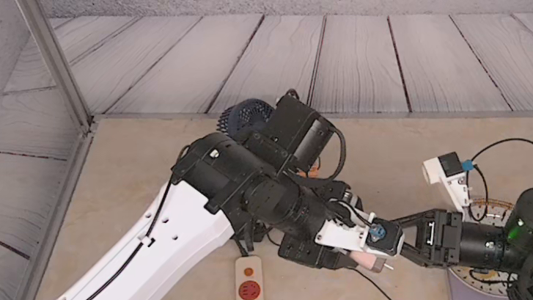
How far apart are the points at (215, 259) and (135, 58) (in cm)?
46.6
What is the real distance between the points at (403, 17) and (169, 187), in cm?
73.2
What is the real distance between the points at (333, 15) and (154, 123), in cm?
46.9
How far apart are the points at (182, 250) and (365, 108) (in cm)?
85.1
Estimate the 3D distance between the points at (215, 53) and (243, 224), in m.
0.701
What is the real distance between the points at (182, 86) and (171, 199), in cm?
77.3
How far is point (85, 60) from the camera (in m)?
1.161
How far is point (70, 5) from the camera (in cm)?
106.0
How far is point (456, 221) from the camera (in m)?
0.659
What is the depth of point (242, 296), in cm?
93.0
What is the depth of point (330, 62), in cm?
116.4
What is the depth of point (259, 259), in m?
0.976
